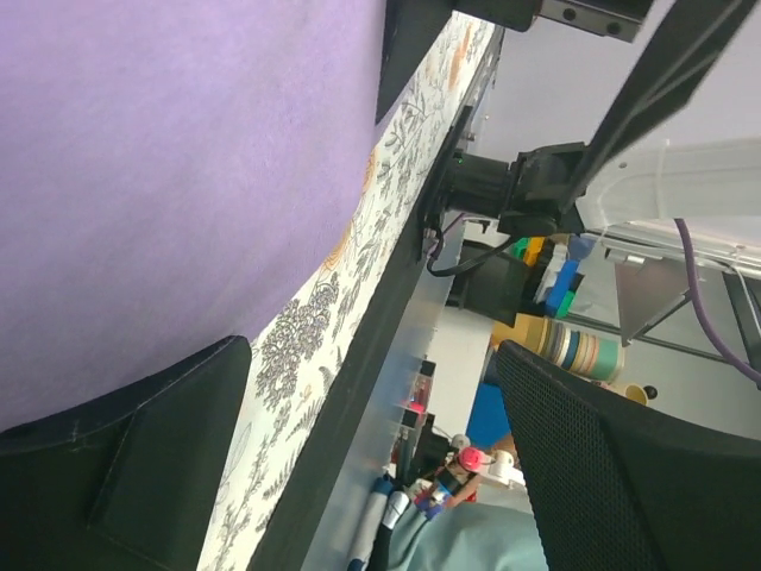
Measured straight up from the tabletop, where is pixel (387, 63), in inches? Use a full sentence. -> Measured up from the tabletop, pixel (387, 63) is at 0.6 inches.
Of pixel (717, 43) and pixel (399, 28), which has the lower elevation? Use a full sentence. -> The one that's lower is pixel (399, 28).
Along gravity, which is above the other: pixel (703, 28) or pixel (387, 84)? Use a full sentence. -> The one that's higher is pixel (703, 28).
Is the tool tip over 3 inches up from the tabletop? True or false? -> false
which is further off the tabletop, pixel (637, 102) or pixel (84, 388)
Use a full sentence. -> The one that's higher is pixel (637, 102).
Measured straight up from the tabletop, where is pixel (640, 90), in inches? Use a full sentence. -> Pixel (640, 90) is 4.3 inches above the tabletop.
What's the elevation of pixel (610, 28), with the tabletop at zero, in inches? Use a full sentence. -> Relative to the tabletop, the height of pixel (610, 28) is 3.9 inches.
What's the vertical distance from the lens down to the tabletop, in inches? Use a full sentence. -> The lens's height over the tabletop is 3.2 inches.
